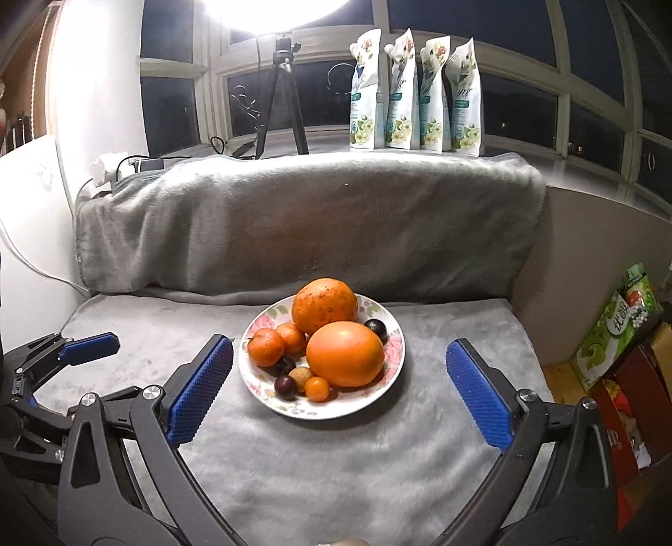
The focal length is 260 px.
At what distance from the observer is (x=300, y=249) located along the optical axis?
1.073 ft

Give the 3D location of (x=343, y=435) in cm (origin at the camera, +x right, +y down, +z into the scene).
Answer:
(0.5, 15.6, 20.0)

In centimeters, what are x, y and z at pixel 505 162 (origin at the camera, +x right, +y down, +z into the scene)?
(22.7, -13.9, 27.7)

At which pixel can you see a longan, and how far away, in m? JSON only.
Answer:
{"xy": [303, 374], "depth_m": 0.235}

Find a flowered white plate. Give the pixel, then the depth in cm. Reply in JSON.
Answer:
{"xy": [336, 414], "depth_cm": 19.4}

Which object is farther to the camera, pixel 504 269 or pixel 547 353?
pixel 547 353

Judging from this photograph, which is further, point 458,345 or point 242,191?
point 242,191

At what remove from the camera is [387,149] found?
1.355ft

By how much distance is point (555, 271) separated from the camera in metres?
0.318

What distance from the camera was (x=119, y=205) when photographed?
0.956ft

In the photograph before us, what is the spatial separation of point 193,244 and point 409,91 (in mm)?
414

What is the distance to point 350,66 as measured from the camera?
2.616 feet

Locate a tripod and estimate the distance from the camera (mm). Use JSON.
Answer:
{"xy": [292, 92], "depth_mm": 310}

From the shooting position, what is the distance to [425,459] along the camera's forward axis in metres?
0.169

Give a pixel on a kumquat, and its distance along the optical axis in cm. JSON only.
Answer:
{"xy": [317, 389], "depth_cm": 21.3}

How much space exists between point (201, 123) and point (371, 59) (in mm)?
864

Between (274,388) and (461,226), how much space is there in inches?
10.81

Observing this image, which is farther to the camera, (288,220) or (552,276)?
(552,276)

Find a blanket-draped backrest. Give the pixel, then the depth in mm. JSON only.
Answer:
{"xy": [315, 227], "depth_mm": 307}

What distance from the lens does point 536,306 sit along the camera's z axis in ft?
1.185

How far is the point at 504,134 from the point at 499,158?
868 millimetres

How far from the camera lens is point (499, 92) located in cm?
75.5
